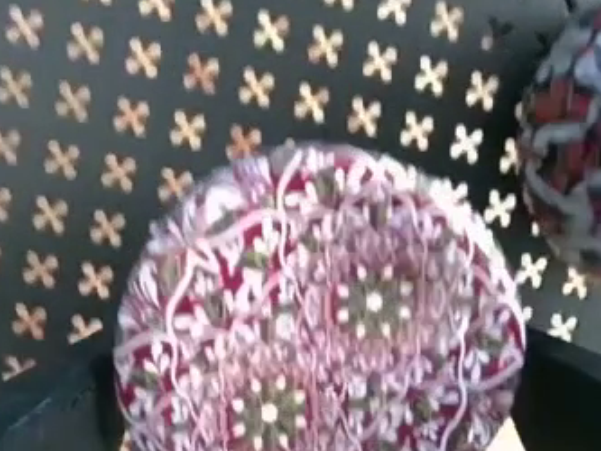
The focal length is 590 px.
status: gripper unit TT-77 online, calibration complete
**Question:** which is nearer, pixel (112,127) or pixel (390,446)
**Answer:** Pixel (390,446).

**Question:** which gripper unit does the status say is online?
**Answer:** the status says unit TT-77 is online.

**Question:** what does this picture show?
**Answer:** it shows a close-up of a rounded item with a busy pink, white and red flowery pattern, with another patterned item partly in view at the right and a dark background covered in pale cross shapes.

**Question:** Between pixel (11,165) and pixel (462,255), which is further from where the shot was taken?
**Answer:** Pixel (11,165).

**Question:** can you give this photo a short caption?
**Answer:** a round, pink floral-patterned object in front of a dark surface dotted with little cross shapes.

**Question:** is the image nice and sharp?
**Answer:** no, it's fairly soft and blurry, so the fine details are smeared.

**Question:** From this vantage point, how far off is pixel (195,246)?
**Answer:** Roughly 8.1 centimeters.

**Question:** Can you tell how far the red-and-white patterned lid at pixel (316,345) is from the camera?
**Answer:** Roughly 8.4 centimeters.

